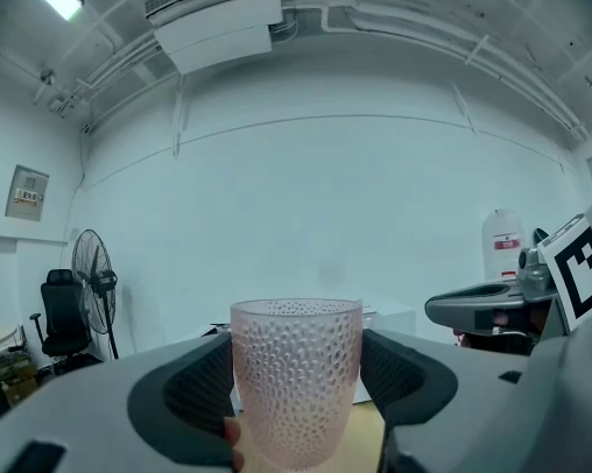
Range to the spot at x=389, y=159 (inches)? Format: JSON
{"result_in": 44.1}
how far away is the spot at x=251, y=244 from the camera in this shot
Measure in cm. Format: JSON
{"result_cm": 108.3}
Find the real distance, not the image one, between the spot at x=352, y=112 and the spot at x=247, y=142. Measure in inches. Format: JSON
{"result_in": 32.5}
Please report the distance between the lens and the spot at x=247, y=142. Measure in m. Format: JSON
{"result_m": 1.186}
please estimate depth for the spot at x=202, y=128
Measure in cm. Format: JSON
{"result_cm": 123.7}
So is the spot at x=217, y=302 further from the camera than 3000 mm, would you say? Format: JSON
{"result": false}
